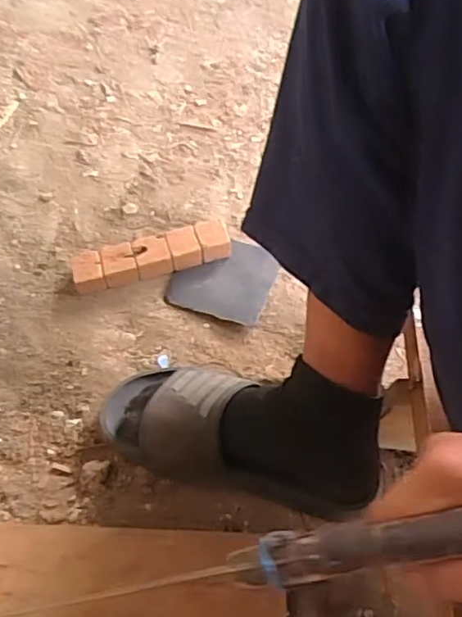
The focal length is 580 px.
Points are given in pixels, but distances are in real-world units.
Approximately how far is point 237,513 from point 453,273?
306mm

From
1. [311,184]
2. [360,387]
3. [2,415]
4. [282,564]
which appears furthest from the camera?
[2,415]

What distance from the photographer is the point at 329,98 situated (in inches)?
13.67

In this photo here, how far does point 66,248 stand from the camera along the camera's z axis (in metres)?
0.71

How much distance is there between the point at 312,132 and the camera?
373 millimetres

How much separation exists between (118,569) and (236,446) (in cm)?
13.8

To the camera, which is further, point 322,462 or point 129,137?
point 129,137

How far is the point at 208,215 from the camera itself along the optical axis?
0.74m

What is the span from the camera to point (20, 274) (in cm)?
67.7

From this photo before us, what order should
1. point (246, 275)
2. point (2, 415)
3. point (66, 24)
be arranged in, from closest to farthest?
point (2, 415), point (246, 275), point (66, 24)

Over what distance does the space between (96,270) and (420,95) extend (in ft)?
1.42

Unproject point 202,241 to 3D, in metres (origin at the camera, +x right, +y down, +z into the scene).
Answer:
(-0.034, -0.079, 0.682)

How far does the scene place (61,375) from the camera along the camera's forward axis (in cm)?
61.4

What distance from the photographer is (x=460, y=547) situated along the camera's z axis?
262mm

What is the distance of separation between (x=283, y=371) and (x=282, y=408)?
4.78 inches

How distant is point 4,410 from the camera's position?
59.0cm

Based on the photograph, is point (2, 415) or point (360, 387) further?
point (2, 415)

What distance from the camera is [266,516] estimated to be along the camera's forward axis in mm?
541

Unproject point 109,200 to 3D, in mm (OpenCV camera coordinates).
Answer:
(-159, -141, 747)

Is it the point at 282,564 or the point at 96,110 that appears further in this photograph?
the point at 96,110

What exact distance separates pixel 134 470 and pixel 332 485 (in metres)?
0.19

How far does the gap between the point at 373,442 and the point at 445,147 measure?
257 millimetres

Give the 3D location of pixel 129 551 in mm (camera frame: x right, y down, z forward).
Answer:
(-82, 194, 464)
